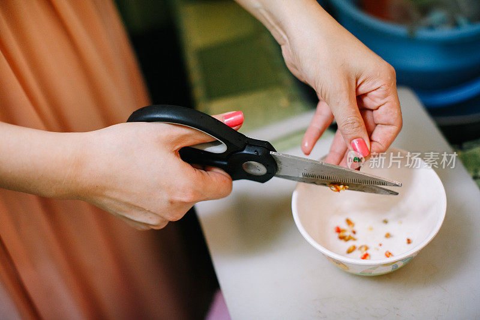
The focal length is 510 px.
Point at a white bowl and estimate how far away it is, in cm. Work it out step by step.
Pixel: (372, 215)
Edge pixels: (301, 232), (445, 202)
Size in the image = √((445 − 301)² + (232 − 202)²) = 147 px
True size ≈ 11.4 cm
Depth = focal length × true size ÷ size in the image = 510 × 11.4 ÷ 147 = 39.6 cm
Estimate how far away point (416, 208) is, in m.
0.393
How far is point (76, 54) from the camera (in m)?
0.391
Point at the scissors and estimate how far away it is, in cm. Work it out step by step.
Pixel: (256, 155)
Edge pixels: (131, 114), (398, 193)
Size in the image = √((398 − 131)² + (193 − 114)²) = 278 px
True size ≈ 19.6 cm
Depth = focal length × true size ÷ size in the image = 510 × 19.6 ÷ 278 = 36.0 cm
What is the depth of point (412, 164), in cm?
38.9
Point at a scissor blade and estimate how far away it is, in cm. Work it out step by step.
Pixel: (329, 175)
Edge pixels: (270, 153), (401, 185)
Size in the image = √((401 − 270)² + (185 − 153)²) = 135 px
True size ≈ 9.6 cm
Depth = focal length × true size ÷ size in the image = 510 × 9.6 ÷ 135 = 36.3 cm
